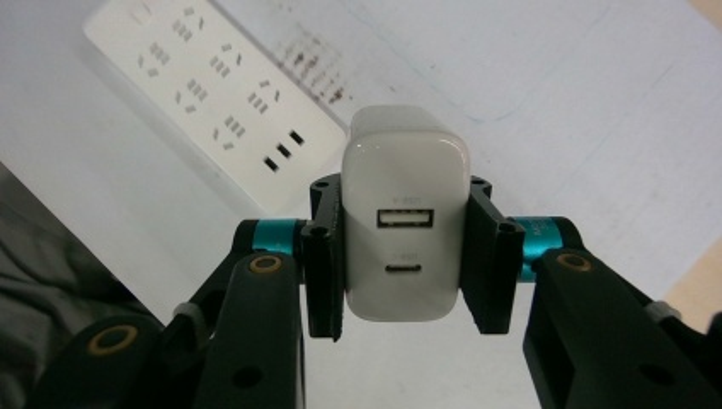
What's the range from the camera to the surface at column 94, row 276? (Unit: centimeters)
The surface at column 94, row 276 sits about 32.1 cm away.
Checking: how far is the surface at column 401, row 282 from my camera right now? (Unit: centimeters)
About 10.2 cm.
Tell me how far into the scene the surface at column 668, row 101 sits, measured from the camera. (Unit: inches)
About 12.1 in.
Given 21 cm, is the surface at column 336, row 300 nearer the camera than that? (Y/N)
Y
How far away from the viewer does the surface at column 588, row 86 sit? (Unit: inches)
12.2 in.
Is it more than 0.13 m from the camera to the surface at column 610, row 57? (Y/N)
Y
